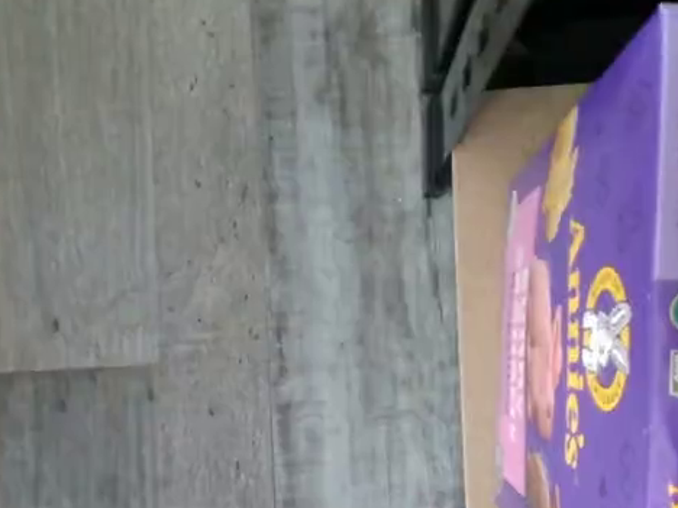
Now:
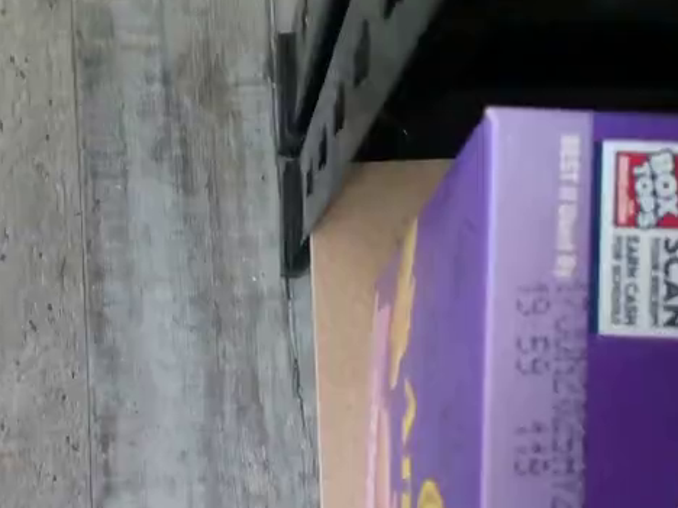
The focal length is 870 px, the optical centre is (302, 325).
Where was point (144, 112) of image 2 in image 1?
[309, 62]
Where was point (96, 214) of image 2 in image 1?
[270, 148]
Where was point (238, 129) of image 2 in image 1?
[387, 73]
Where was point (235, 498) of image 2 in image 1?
[384, 381]
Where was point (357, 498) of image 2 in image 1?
[490, 365]
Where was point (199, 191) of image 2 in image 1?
[354, 127]
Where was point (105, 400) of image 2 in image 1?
[278, 300]
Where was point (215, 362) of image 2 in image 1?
[367, 269]
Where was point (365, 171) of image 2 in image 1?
[497, 98]
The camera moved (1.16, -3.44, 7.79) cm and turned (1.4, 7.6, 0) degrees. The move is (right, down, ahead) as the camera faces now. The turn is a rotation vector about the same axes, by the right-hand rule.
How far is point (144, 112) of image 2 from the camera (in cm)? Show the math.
Match in image 1: (309, 62)
Lens distortion: small
Without the rotation = (309, 62) rotated by (-1.4, -7.6, 0) degrees = (193, 83)
Parallax in x = 193 − 144 = 49 px
Pixels from centre = 193 − 302 = -109 px
Depth = (focal length × move right − pixels from centre × move ahead) ÷ parallax = (870 × 1.16 − (-109) × 7.79) ÷ 49 = (1009.2 − (-849.11)) ÷ 49 = 1858.31 ÷ 49 = 37.9 cm
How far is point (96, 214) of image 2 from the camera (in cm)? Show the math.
Match in image 1: (270, 148)
Lens distortion: small
Without the rotation = (270, 148) rotated by (-1.4, -7.6, 0) degrees = (154, 168)
Parallax in x = 154 − 96 = 58 px
Pixels from centre = 154 − 302 = -148 px
Depth = (focal length × move right − pixels from centre × move ahead) ÷ parallax = (870 × 1.16 − (-148) × 7.79) ÷ 58 = (1009.2 − (-1152.92)) ÷ 58 = 2162.12 ÷ 58 = 37.3 cm
